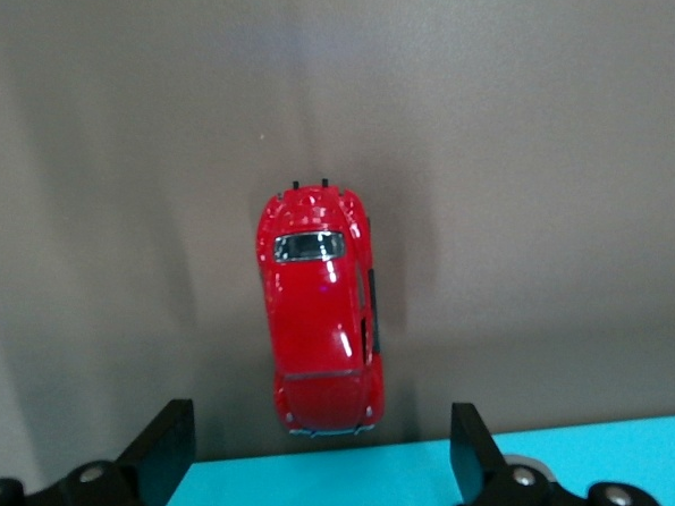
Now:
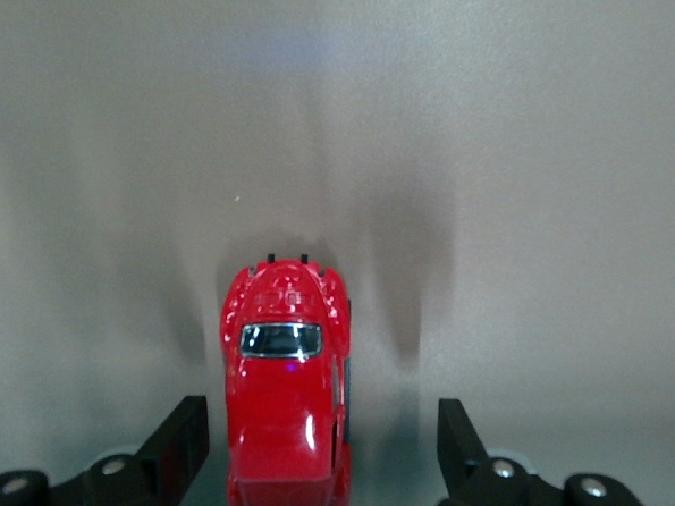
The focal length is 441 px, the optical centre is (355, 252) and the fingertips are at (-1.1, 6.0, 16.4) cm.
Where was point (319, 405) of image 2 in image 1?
[347, 300]
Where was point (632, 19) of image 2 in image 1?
out of view
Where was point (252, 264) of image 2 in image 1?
[279, 192]
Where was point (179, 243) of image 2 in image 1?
[214, 179]
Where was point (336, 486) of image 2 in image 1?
[370, 387]
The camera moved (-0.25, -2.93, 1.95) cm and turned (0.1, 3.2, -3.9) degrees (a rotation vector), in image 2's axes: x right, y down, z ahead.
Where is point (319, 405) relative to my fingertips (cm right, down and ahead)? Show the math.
In image 1: (347, 300)
Lens distortion: small
Without the rotation = (347, 300) rotated by (-0.1, -3.2, 3.9) degrees = (319, 299)
Parallax in y = 299 - 405 = -106 px
Pixels from centre = 299 - 252 = 47 px
Depth = (focal length × move down - pixels from centre × move ahead) / parallax = (441 × (-2.93) - 47 × 1.95) / (-106) = (-1292.13 - 91.65) / (-106) = -1383.78 / (-106) = 13.1 cm
Right of the camera = (x - centre x) × depth / focal length = (319 - 355) × 13.1 / 441 = -1.1 cm
Down from the camera = (y - centre y) × depth / focal length = (405 - 252) × 13.1 / 441 = 4.5 cm
Offset = (right, down, depth) - fingertips = (-1.1, 4.5, 13.1) - (-1.1, 6.0, 16.4) = (0.0, -1.5, -3.3) cm
Between the fingers? no
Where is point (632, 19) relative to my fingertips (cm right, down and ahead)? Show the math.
In image 1: out of view, so can't triangulate
Depth by eye ≈ 14.7 cm
Right of the camera ≈ 9.4 cm
Down from the camera ≈ -7.9 cm
Offset = (right, down, depth) - fingertips = (9.4, -7.9, 14.7) - (-1.1, 6.0, 16.4) = (10.5, -13.9, -1.7) cm
Between the fingers? no
